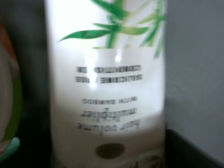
Fingertips: closer than 2.2 inches to the white bottle seen at (106, 84)? Yes or no?
Answer:
Yes
